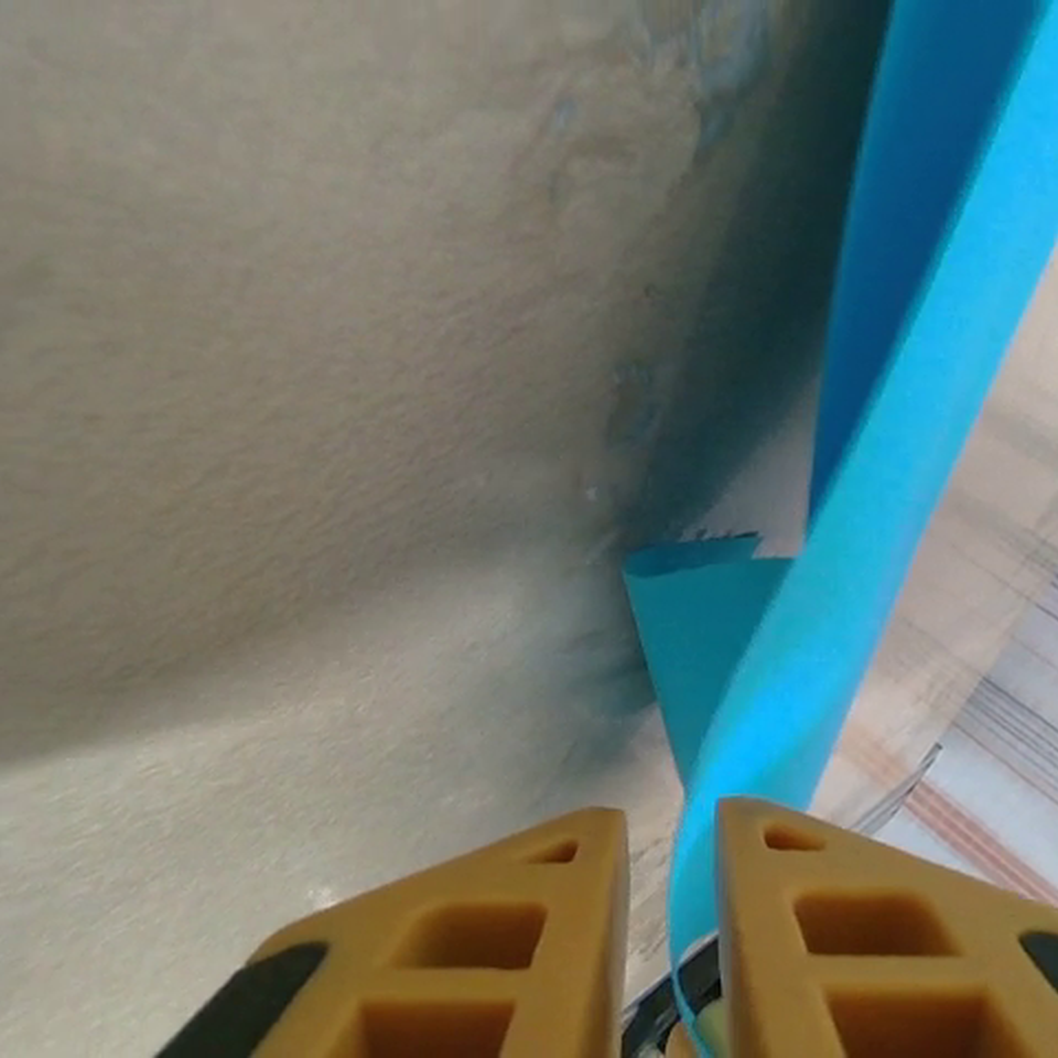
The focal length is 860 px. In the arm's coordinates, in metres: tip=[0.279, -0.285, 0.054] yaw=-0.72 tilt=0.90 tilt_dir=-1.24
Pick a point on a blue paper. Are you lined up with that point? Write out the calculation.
Blue paper: at (997, 98)
Spot straight below the gripper: (448, 637)
Gap right in the picture ~ 0.057 m
Gap up in the picture ~ 0.058 m
Picture right, in the arm's axes = (cos(yaw), sin(yaw)) = (cos(-0.72), sin(-0.72)) = (0.752, -0.659)
Picture up, in the arm's axes = (-sin(yaw), cos(yaw)) = (0.659, 0.752)
Move = gap right * picture right + gap up * picture up = 0.057 * (0.752, -0.659) + 0.058 * (0.659, 0.752) = (0.081, 0.006) m
Goal = tip + move = (0.279, -0.285) + (0.081, 0.006) = (0.360, -0.279) m
Distance to move = sqrt(0.081**2 + 0.006**2) = 0.081 m
Lined up (within 0.02 m)? 0.081 >= 0.02, so no
